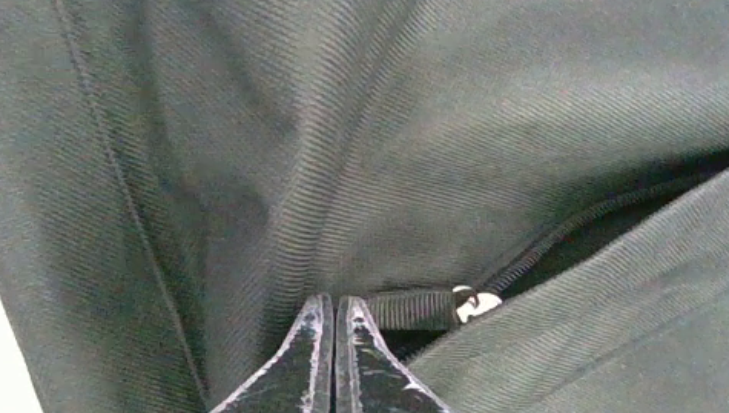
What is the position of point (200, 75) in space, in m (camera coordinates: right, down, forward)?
(-0.034, -0.027, 0.135)

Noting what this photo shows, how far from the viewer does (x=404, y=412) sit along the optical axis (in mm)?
83

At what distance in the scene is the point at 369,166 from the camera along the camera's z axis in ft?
0.515

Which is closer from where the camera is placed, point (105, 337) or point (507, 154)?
point (105, 337)

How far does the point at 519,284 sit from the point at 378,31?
0.092 meters

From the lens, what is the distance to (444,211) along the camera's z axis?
0.569 ft

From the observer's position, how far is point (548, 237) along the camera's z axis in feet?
0.647

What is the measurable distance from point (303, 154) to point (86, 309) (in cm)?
6.0

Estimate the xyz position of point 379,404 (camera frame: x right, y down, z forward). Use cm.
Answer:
(0.2, 2.6, 8.6)

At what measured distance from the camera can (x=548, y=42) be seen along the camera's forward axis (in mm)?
174

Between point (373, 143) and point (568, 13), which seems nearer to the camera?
point (373, 143)

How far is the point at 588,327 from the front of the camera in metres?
0.201

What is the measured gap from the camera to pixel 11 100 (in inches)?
5.12

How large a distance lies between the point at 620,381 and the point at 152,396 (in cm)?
15.3

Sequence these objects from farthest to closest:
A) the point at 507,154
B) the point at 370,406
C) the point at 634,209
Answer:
the point at 634,209, the point at 507,154, the point at 370,406

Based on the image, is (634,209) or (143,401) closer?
(143,401)

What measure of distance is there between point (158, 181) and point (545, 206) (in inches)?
4.17

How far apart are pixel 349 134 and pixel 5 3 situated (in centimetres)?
7.3

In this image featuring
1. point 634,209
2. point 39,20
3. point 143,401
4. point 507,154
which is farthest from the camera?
point 634,209

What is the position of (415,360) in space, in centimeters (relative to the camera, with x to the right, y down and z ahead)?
(1.3, 4.0, 17.2)

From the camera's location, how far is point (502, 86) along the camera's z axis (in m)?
0.170

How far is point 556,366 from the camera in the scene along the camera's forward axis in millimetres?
200

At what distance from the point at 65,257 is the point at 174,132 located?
0.035 m
